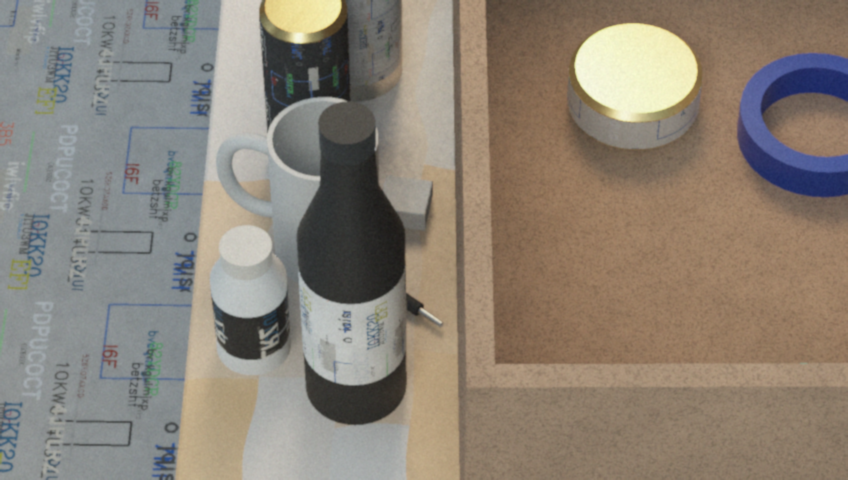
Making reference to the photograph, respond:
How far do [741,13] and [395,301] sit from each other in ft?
1.326

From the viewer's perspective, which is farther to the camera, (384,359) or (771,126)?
(771,126)

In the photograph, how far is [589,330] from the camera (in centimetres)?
153.2

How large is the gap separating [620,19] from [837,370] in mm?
503

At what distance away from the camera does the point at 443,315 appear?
1543 millimetres

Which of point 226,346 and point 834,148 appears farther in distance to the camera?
point 834,148

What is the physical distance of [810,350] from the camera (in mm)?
1522

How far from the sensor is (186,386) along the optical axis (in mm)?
1510

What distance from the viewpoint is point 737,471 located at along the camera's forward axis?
4.247 feet

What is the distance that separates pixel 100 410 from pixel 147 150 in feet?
1.168

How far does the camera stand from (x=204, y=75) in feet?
9.586

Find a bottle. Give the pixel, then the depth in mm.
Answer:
(352,278), 1385 mm

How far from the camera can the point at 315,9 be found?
1.519m

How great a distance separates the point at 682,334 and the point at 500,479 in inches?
10.49

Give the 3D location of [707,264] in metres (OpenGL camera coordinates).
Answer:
(0.174, -0.015, -1.564)

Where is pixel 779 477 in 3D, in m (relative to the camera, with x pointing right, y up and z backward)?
(0.181, -0.121, -1.299)

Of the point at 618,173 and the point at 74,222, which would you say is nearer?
the point at 618,173

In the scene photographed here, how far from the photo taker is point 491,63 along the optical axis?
167.1 centimetres

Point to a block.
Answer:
(410,199)
